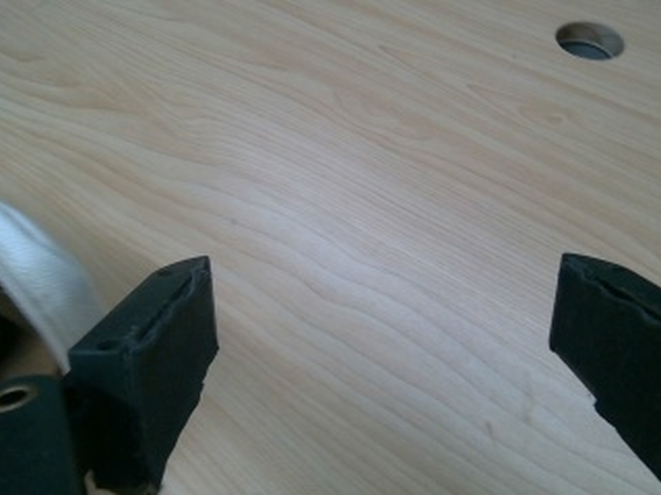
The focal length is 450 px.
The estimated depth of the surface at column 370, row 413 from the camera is 0.198 metres.
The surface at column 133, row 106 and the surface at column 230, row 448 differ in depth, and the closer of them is the surface at column 230, row 448.
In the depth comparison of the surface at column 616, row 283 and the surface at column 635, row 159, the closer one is the surface at column 616, row 283.
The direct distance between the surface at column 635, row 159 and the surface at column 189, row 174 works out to 0.273 metres.
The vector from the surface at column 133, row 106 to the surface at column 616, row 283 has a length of 0.321 metres.
